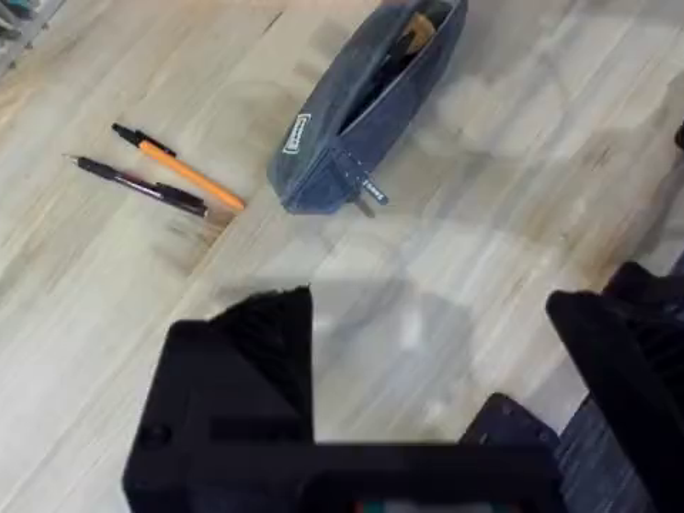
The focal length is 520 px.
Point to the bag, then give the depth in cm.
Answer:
(364, 104), 42.4 cm

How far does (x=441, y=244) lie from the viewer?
1.620ft

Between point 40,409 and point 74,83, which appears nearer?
point 40,409

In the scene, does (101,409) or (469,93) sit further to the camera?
(469,93)

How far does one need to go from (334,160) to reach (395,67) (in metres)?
0.125

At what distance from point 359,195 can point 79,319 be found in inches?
11.12

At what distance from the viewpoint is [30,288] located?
460mm

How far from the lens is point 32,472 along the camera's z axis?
0.441 metres

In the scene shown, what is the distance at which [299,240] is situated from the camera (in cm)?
48.4

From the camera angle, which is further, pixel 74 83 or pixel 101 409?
pixel 74 83

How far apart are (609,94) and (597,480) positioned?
932 mm

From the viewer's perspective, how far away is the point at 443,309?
0.486m

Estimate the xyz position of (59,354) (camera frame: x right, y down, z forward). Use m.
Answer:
(-0.255, 0.088, 0.455)

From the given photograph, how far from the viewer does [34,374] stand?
45.1 cm

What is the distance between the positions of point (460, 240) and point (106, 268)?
33.1cm

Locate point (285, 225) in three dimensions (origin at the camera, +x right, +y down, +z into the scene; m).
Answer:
(-0.053, -0.029, 0.485)

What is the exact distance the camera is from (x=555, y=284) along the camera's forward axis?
49.7 centimetres

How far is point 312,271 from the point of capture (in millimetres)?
481
